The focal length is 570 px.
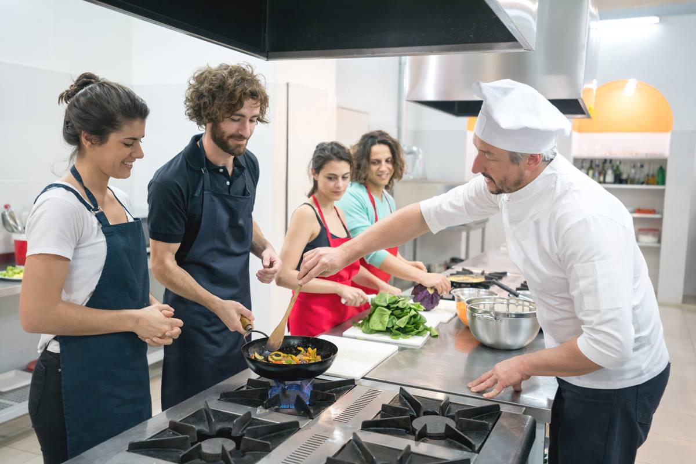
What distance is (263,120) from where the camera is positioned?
86.7 inches

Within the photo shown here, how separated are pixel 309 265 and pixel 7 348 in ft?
8.80

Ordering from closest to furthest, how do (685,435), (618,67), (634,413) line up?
1. (634,413)
2. (685,435)
3. (618,67)

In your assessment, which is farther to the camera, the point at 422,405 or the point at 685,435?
the point at 685,435

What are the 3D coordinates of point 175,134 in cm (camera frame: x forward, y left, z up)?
(420, 128, 72)

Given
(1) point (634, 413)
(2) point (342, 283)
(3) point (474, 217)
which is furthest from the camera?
(2) point (342, 283)

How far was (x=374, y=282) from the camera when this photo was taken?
2828mm

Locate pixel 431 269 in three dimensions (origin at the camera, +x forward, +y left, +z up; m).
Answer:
(6.35, -0.94, -0.42)

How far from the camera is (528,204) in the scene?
5.13 ft

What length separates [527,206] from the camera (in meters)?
1.57

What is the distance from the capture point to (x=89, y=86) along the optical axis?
1.61 metres

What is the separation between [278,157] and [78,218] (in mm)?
2442

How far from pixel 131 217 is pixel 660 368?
166 centimetres

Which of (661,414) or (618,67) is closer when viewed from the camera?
(661,414)

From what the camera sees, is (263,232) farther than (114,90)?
Yes

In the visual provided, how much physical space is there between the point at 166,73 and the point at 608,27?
5.72 m

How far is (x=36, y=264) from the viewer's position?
1440mm

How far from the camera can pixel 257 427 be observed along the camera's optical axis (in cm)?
126

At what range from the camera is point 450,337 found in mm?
2146

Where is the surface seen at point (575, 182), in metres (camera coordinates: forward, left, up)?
(1.50, -0.60, 0.13)

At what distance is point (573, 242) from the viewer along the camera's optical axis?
141 cm

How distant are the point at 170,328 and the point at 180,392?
1.72 feet

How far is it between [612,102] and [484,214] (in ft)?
21.0
